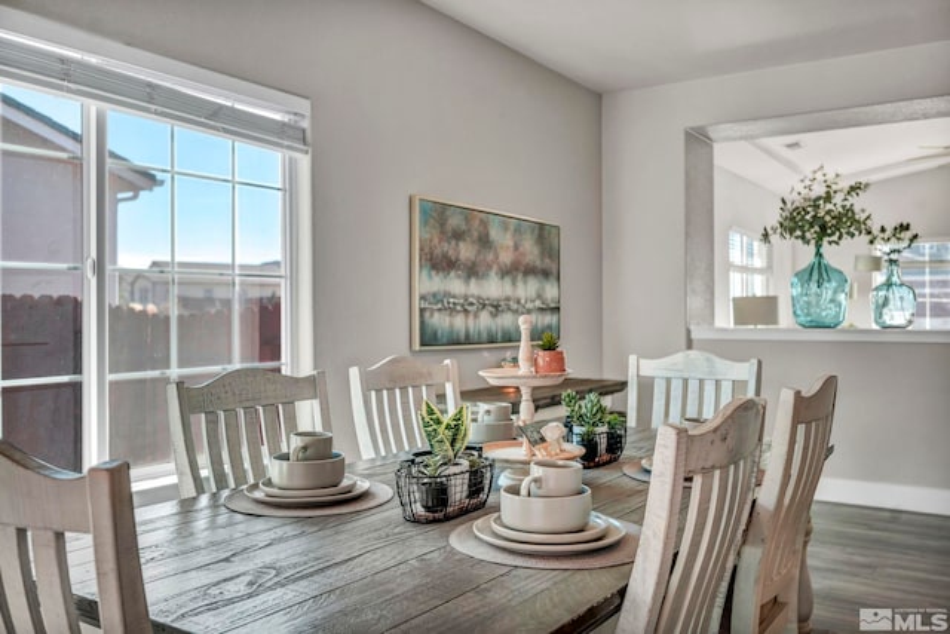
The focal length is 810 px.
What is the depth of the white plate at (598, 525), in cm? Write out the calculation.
Edge pixels: (471, 532), (627, 532)
Actual size ≈ 26.0 cm
Size in the image = 627 − 471 = 156 px
Depth = focal length × actual size ÷ size in the image = 810 × 26.0 ÷ 156 = 135.0 cm
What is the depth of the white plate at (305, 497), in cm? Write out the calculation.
Edge pixels: (245, 495), (369, 489)
Actual size ≈ 25.6 cm
Size in the image = √((369 − 245)² + (495 − 489)²) = 124 px
Depth = focal length × actual size ÷ size in the image = 810 × 25.6 ÷ 124 = 167.2 cm
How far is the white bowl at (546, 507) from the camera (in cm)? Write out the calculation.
Edge pixels: (499, 508), (592, 510)
Actual size ≈ 15.8 cm
Size in the image = √((592 − 499)² + (510 − 508)²) = 93 px
Depth = focal length × actual size ÷ size in the image = 810 × 15.8 ÷ 93 = 137.6 cm
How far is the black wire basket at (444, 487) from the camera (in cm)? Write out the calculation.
Edge pixels: (394, 487), (492, 487)
Actual size ≈ 18.8 cm
Size in the image = 492 − 394 = 98 px
Depth = focal length × actual size ÷ size in the image = 810 × 18.8 ÷ 98 = 155.4 cm
